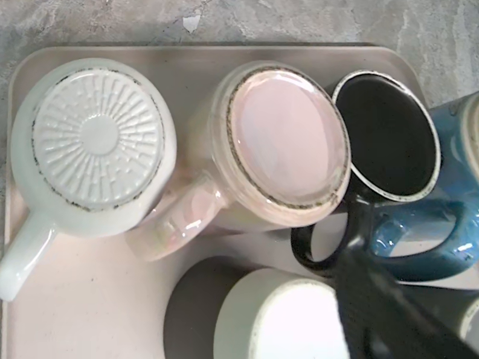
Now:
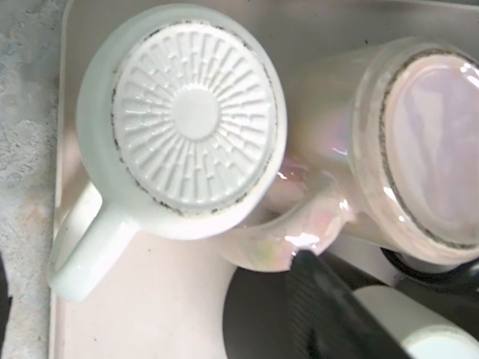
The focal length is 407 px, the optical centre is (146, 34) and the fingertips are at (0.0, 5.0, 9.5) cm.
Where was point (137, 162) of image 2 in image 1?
[53, 173]
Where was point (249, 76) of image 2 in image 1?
[140, 104]
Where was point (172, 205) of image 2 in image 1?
[82, 204]
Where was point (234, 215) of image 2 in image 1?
[133, 210]
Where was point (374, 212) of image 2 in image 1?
[234, 192]
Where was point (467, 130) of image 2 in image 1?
[298, 121]
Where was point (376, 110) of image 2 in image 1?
[223, 113]
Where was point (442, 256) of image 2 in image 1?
[288, 216]
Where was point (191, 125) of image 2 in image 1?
[96, 144]
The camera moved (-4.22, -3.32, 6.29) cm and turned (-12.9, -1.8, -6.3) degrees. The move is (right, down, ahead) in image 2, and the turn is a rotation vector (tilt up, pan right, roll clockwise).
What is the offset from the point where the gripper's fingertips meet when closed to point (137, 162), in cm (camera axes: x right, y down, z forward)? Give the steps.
Match in image 1: (53, 173)
Lens distortion: small
With the camera's turn undone = (53, 173) rotated by (12.9, 1.8, 6.3) degrees = (61, 66)
Shift in y = 66 - 162 = -96 px
Pixels from centre = 66 - 34 = 32 px
Depth = (focal length * move down - pixels from centre * move ahead) / shift = (407 * (-3.32) - 32 * 6.29) / (-96) = (-1351.24 - 201.28) / (-96) = -1552.52 / (-96) = 16.2 cm
Right of the camera ≈ -0.4 cm
Down from the camera ≈ 4.7 cm
Offset = (right, down, depth) - fingertips = (-0.4, 4.7, 16.2) - (0.0, 5.0, 9.5) = (-0.4, -0.3, 6.7) cm
Is that point where the fingertips would close? no
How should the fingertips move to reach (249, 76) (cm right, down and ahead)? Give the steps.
Match in image 1: (140, 104)
Lens distortion: small
With the camera's turn undone = (140, 104) rotated by (12.9, 1.8, 6.3) degrees = (150, 11)
Shift in x = 150 - 249 = -99 px
Pixels from centre = 150 - 146 = 4 px
Depth = (focal length * move right - pixels from centre * move ahead) / shift = (407 * (-4.22) - 4 * 6.29) / (-99) = (-1717.54 - 25.16) / (-99) = -1742.7 / (-99) = 17.6 cm
Right of the camera = (x - centre x) * depth / focal length = (249 - 146) * 17.6 / 407 = 4.5 cm
Down from the camera = (y - centre y) * depth / focal length = (76 - 34) * 17.6 / 407 = 1.8 cm
Offset = (right, down, depth) - fingertips = (4.5, 1.8, 17.6) - (0.0, 5.0, 9.5) = (4.5, -3.2, 8.1) cm
Is that point where the fingertips would close? no
